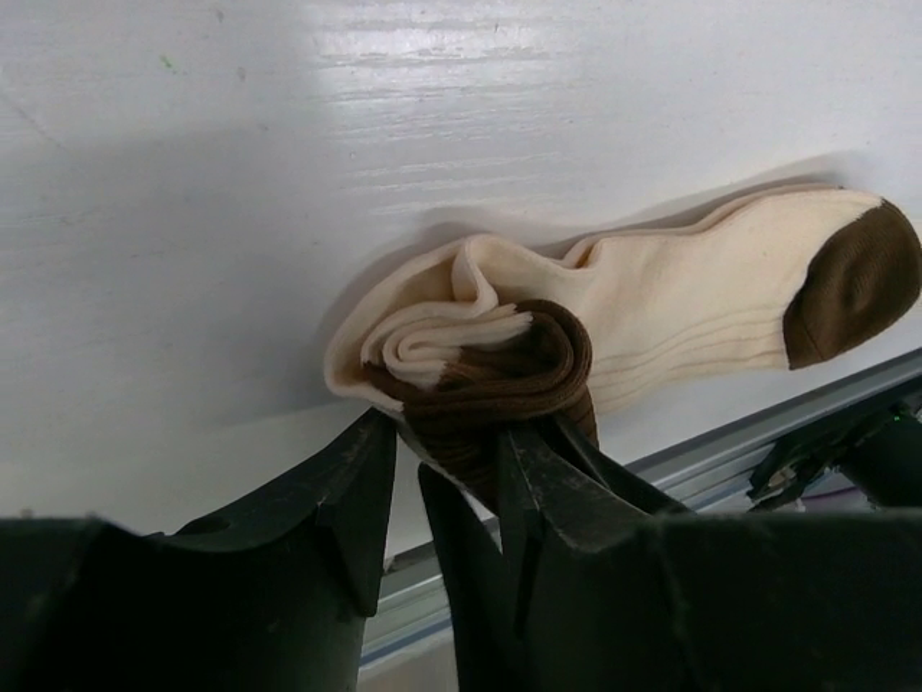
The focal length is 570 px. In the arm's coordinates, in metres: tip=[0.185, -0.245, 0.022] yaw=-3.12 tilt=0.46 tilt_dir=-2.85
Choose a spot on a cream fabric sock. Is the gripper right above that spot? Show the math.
Cream fabric sock: at (677, 303)
Where the gripper would land: (442, 415)
Offset right in the image ~ 0.083 m
Offset up in the image ~ 0.004 m
Image right, in the arm's axes = (cos(yaw), sin(yaw)) = (cos(-3.12), sin(-3.12)) = (-1.000, -0.022)
Image up, in the arm's axes = (-sin(yaw), cos(yaw)) = (0.022, -1.000)
Move = offset right * image right + offset up * image up = 0.083 * (-1.000, -0.022) + 0.004 * (0.022, -1.000) = (-0.083, -0.006) m
Target = tip + move = (0.185, -0.245) + (-0.083, -0.006) = (0.102, -0.251) m
Distance to move = sqrt((-0.083)**2 + (-0.006)**2) = 0.083 m
Lined up (within 0.02 m)? 0.083 >= 0.02, so no
